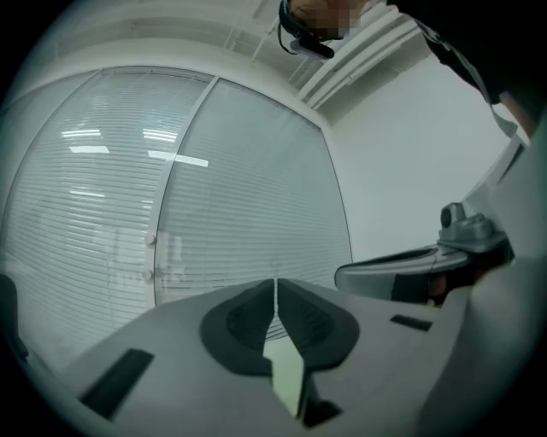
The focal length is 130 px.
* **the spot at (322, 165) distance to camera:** 0.91 m
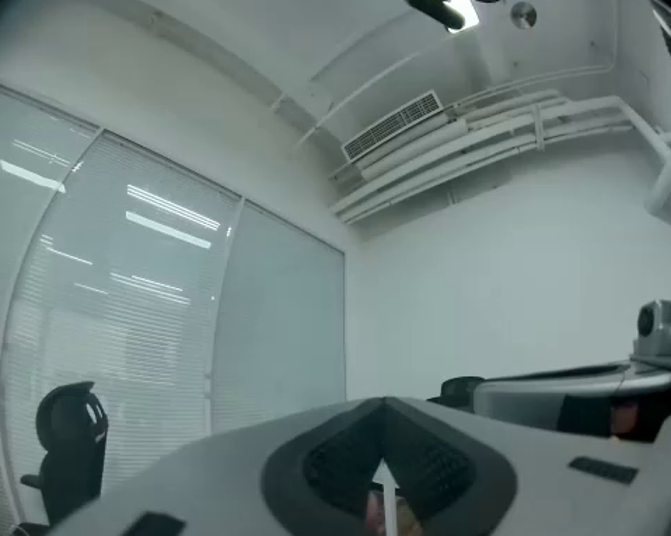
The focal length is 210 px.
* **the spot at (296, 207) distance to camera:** 1.82 m
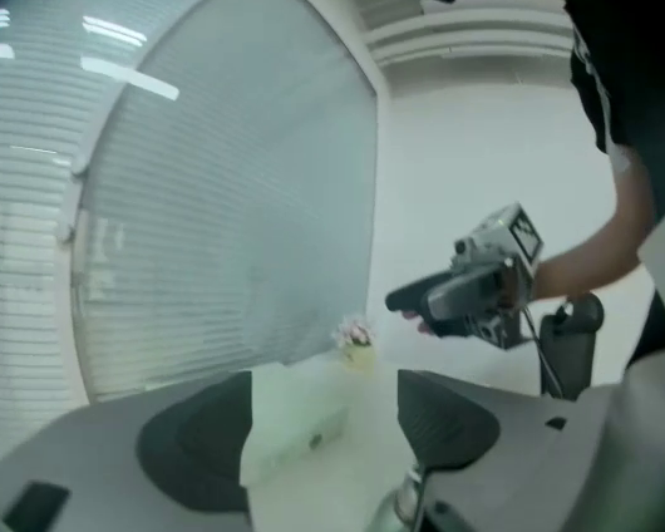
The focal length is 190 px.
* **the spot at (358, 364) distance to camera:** 0.59 m
